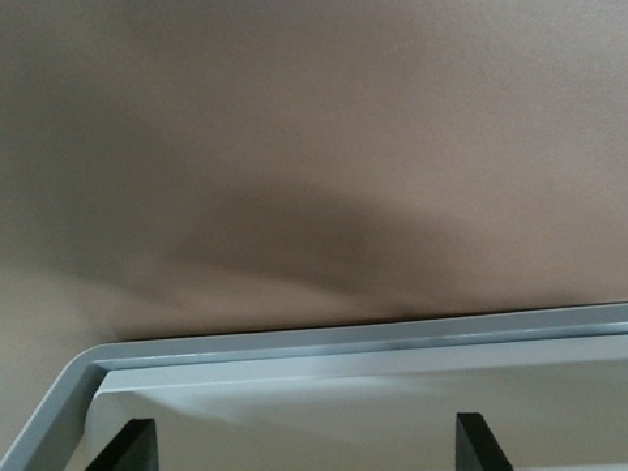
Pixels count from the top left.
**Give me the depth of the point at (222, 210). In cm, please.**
The camera is 19.7 centimetres from the point at (222, 210).

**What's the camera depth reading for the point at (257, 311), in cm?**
About 22.6 centimetres from the camera.

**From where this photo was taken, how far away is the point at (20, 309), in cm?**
24.2 centimetres.

